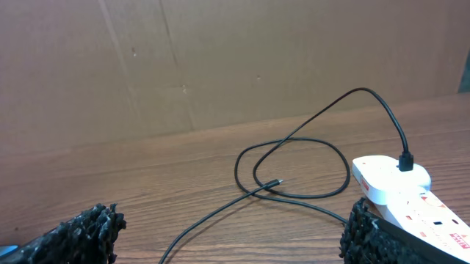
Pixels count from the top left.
Measured from the camera, the white elongated plastic power strip at column 395, row 189 is 26.4 cm away.
Relative to the end effector, the white elongated plastic power strip at column 395, row 189 falls on the right.
Straight-line range from the fingertips to the connector at column 405, row 160: 26.5 cm.
